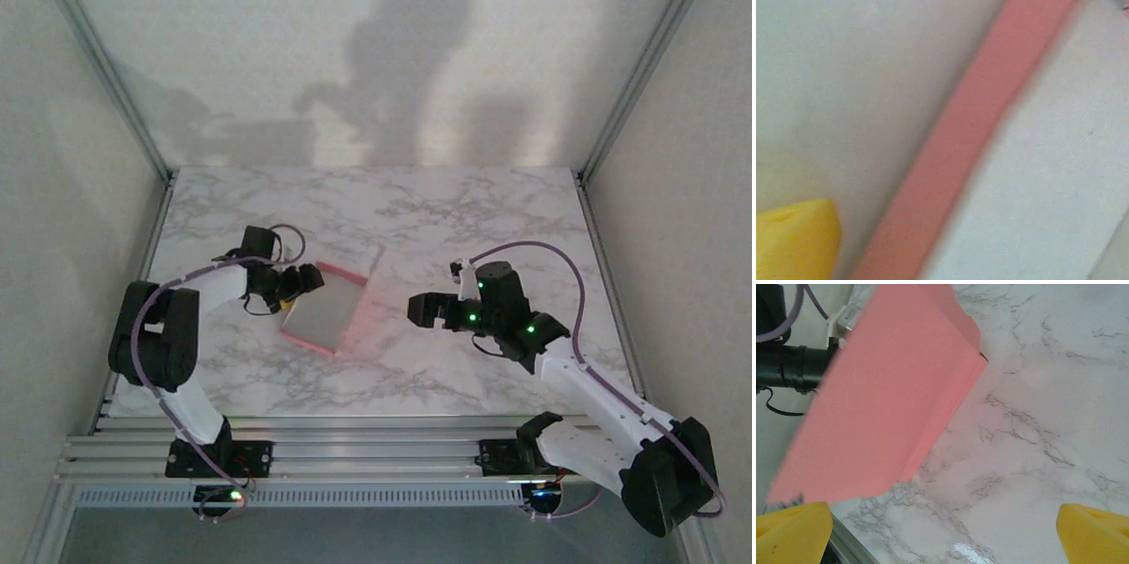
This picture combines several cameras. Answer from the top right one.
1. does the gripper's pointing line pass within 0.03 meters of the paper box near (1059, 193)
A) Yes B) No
B) No
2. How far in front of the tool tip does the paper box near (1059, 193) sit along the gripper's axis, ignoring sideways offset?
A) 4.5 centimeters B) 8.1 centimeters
A) 4.5 centimeters
